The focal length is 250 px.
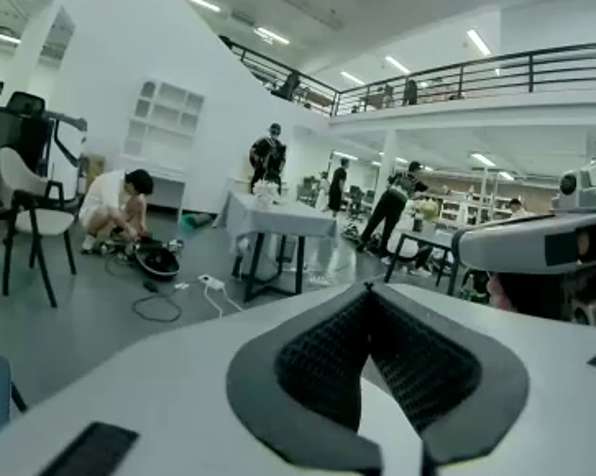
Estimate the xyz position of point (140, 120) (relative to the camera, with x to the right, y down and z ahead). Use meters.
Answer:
(-2.912, -1.846, 3.961)

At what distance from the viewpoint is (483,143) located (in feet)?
14.859

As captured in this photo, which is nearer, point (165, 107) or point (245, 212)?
point (245, 212)

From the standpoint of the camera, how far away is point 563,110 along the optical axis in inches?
83.01

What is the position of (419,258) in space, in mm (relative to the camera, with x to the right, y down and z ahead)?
(2158, 464, 4252)

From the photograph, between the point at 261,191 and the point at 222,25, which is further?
the point at 222,25

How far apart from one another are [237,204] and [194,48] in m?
3.937

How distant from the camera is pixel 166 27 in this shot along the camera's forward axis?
3.550 metres

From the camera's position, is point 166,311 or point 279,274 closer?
point 166,311

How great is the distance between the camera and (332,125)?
319.54 inches

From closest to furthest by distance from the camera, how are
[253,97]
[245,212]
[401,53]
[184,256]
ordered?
1. [245,212]
2. [184,256]
3. [253,97]
4. [401,53]

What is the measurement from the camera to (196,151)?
468.5 cm

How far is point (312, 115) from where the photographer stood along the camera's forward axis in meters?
7.971

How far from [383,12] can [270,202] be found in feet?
26.449

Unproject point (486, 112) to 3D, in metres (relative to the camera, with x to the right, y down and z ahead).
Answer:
(3.498, -2.220, 3.323)

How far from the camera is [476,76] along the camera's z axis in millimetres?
3757

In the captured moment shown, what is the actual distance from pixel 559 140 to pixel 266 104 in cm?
654.4

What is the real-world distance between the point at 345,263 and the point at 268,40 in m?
10.550

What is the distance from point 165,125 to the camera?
4.215 m

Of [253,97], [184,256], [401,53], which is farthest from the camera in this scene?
[401,53]

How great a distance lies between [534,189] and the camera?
717.9cm

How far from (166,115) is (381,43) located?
8053 mm

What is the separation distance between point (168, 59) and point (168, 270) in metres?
3.820
